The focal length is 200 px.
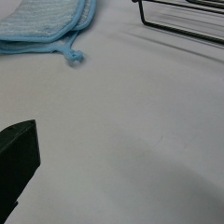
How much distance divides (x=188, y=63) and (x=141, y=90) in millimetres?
56

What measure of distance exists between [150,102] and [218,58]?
8.3cm

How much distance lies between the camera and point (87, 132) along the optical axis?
175 millimetres

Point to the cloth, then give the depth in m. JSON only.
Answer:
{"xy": [42, 21], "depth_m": 0.288}

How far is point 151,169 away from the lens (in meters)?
0.141

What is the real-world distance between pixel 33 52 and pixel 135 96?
0.585 feet

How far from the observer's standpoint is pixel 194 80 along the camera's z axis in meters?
0.183

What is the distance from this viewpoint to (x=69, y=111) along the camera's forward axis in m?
0.196

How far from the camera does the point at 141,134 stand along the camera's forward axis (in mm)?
161

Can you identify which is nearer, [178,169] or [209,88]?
[178,169]

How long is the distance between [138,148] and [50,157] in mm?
72

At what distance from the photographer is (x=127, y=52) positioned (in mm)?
234

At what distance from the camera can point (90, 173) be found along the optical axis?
5.94 inches

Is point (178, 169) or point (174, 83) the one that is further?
point (174, 83)

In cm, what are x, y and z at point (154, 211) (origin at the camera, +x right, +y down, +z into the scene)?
(2.6, 6.1, 12.4)

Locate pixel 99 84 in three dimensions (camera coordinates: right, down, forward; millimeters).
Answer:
(-13, -28, 211)

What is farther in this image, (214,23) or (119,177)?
(214,23)

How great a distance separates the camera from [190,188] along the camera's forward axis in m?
0.127
